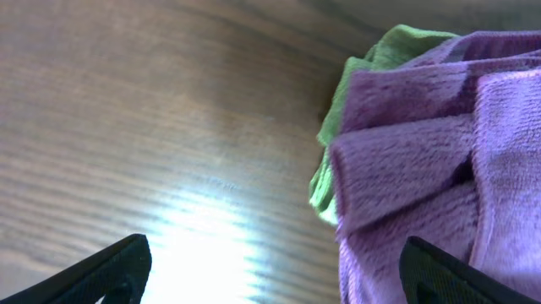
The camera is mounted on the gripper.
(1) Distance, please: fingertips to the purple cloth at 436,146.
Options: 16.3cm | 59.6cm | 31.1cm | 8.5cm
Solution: 8.5cm
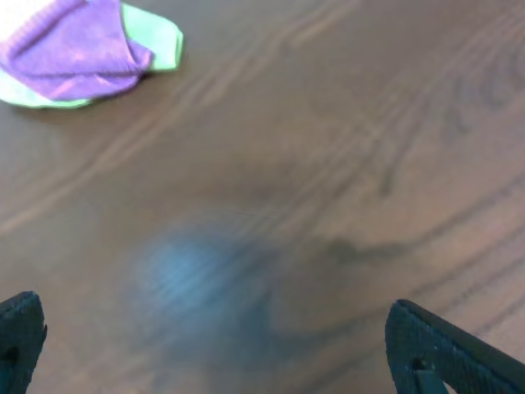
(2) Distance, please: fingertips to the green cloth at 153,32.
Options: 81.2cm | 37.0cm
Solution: 37.0cm
